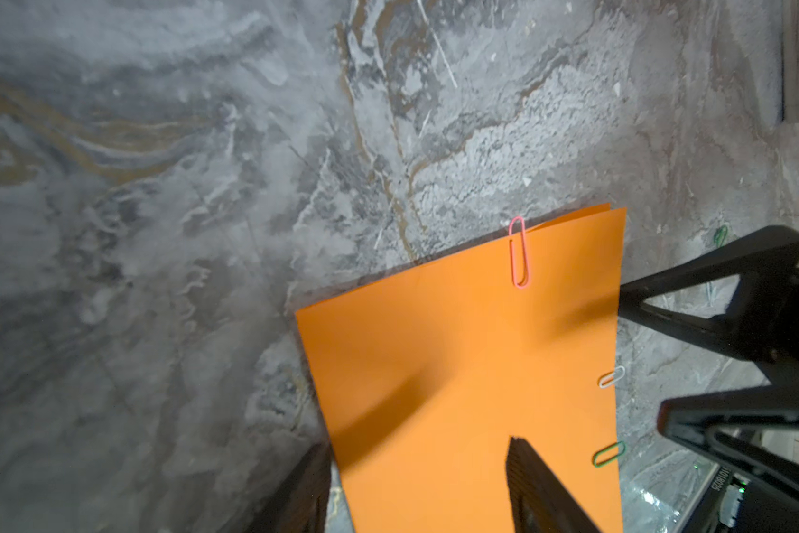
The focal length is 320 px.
Input: Which is positioned closer to the gripper's fingertips, the red paperclip @ (x=520, y=285) or the green paperclip @ (x=622, y=446)? Answer in JSON.
Output: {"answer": "red paperclip"}
Input: Relative to the white paperclip @ (x=612, y=377), is the red paperclip @ (x=520, y=285) up or down in the image? Answer in JSON.
Output: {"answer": "up"}
Input: As seen in the picture, which way should the gripper move horizontally to make room between itself and the white paperclip @ (x=612, y=377)? Answer in JSON.
Output: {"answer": "left"}
Input: Looking at this image, if the gripper moves 0.036 m forward, will the fingertips travel beyond the white paperclip @ (x=612, y=377)? Answer in JSON.
Output: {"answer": false}
